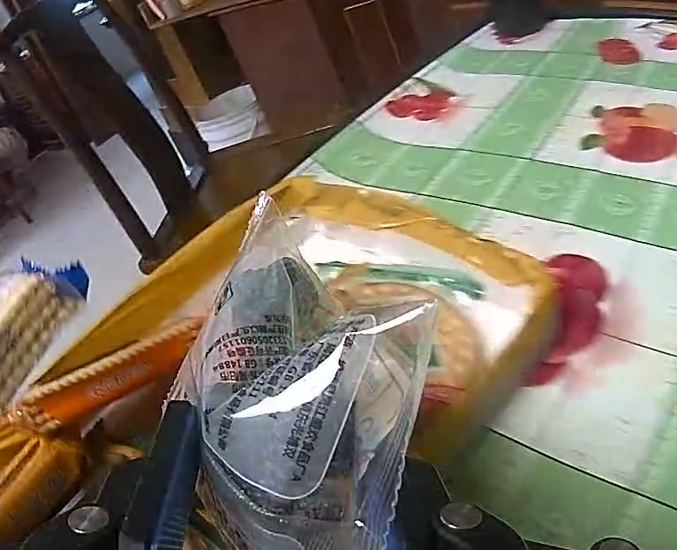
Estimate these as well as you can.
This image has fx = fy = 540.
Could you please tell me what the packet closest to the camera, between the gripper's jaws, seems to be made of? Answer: It seems to be made of thin, shiny, flexible plastic.
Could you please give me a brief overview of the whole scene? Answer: This is an indoor scene with a table covered by a green and white cloth printed with red fruit. Several packages, including yellow and orange ones, are near the gripper in the foreground. Dark wooden furniture and a pale floor can be seen in the background.
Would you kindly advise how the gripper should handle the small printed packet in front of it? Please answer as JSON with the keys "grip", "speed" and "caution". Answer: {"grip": "gentle but secure", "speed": "slow", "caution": "avoid squeezing hard enough to tear the wrapper or crush the contents"}
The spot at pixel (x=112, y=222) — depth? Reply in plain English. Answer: Approximately 2343 mm.
